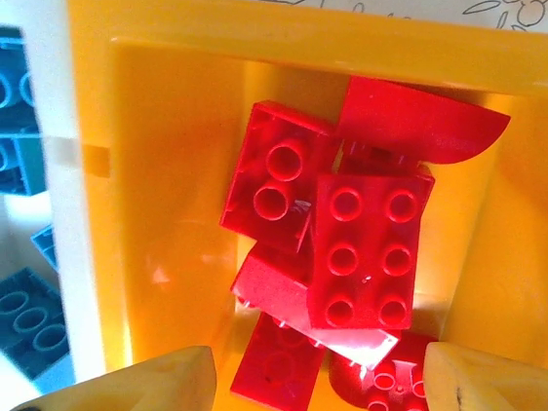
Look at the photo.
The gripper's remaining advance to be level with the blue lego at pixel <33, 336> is 57 mm.
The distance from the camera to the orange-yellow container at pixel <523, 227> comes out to 109 mm.
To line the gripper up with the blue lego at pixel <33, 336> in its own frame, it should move 122 mm to the left and 44 mm down.
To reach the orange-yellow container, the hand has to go right.
